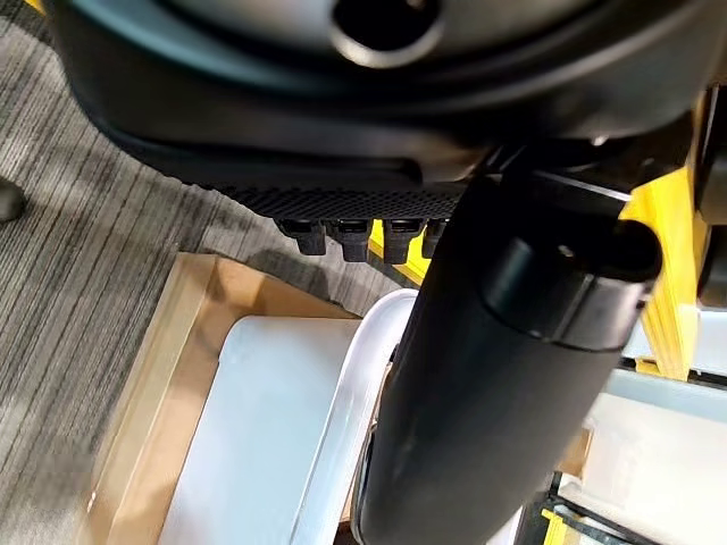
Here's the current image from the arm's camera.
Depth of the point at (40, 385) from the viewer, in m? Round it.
0.47 m
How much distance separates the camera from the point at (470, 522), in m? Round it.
0.07 m
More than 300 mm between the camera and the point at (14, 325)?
Yes
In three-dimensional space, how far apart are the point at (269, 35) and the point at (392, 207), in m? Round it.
0.06 m
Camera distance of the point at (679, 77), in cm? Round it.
4 cm
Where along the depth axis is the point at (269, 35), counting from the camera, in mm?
39 mm
